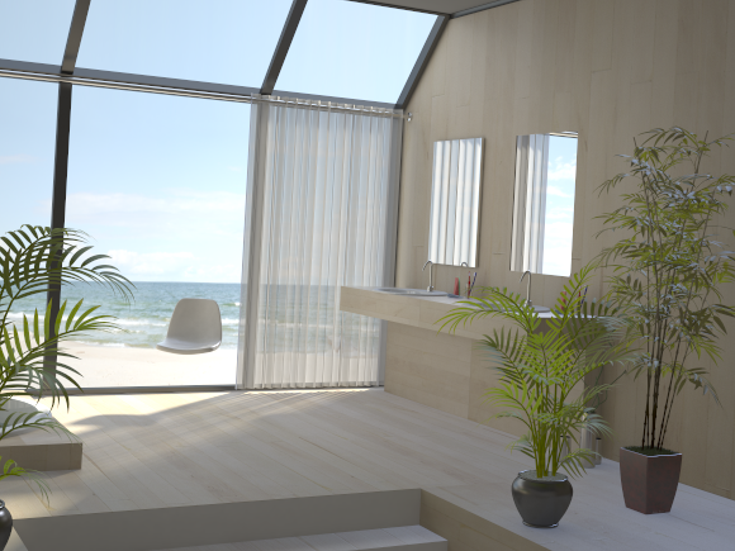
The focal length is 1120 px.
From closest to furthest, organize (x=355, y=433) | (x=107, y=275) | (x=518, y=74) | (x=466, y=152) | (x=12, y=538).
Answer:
1. (x=107, y=275)
2. (x=12, y=538)
3. (x=355, y=433)
4. (x=518, y=74)
5. (x=466, y=152)

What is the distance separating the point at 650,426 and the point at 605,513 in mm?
1037

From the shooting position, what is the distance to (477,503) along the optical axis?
16.6 feet

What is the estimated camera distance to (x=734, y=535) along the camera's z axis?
4.70 metres

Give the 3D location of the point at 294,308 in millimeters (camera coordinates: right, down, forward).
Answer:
(-520, 233, 8136)

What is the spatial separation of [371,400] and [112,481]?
294 centimetres

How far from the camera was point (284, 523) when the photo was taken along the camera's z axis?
502 cm

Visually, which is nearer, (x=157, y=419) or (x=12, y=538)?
(x=12, y=538)

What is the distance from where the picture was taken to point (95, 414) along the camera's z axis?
6888 mm

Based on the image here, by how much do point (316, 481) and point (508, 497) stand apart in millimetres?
908

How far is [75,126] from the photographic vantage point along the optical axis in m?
17.5

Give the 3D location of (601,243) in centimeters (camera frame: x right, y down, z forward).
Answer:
(132, -18, 629)

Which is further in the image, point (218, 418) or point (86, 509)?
point (218, 418)

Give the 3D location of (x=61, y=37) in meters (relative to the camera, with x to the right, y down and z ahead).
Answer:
(-4.67, -3.65, 17.31)

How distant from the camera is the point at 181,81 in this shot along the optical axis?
306 inches

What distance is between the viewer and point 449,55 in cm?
789

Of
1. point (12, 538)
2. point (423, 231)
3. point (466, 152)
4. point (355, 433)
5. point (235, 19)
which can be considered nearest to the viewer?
point (12, 538)

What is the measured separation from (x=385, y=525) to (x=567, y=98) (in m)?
2.82

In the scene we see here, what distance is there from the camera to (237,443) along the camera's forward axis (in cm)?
619

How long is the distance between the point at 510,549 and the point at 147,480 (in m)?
1.72

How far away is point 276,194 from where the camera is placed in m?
8.02

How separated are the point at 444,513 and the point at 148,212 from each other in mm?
13441

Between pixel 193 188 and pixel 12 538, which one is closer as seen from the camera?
pixel 12 538
